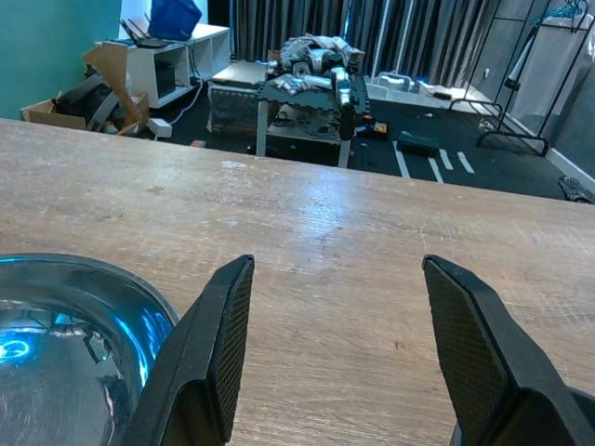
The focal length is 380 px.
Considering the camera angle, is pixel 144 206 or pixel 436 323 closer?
pixel 436 323

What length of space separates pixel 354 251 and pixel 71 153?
35.6 centimetres

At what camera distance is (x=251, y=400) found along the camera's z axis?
20.8 centimetres

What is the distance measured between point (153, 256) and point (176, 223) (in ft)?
0.171

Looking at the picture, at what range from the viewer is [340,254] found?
33.5cm

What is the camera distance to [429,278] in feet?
0.350

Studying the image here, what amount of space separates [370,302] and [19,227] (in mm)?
298

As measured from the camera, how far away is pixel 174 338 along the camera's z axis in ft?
0.242

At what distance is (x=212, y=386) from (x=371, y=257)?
0.280 metres

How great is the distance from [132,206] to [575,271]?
1.392 ft

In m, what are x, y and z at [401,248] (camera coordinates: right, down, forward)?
(0.097, 0.030, 0.352)

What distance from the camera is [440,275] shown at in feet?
0.323

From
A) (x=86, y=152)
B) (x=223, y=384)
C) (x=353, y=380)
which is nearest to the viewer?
(x=223, y=384)

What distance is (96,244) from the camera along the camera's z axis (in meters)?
0.309

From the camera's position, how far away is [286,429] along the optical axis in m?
0.194

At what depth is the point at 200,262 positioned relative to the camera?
30.5cm

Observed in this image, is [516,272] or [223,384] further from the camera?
[516,272]

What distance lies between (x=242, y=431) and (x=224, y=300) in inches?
5.69

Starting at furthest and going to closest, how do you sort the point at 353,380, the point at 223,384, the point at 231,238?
the point at 231,238
the point at 353,380
the point at 223,384

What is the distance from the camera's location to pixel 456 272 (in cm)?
9.3

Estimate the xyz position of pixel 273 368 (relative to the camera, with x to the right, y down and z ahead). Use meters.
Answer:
(-0.014, 0.092, 0.226)

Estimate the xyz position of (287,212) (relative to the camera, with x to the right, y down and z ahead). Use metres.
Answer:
(-0.010, -0.004, 0.387)
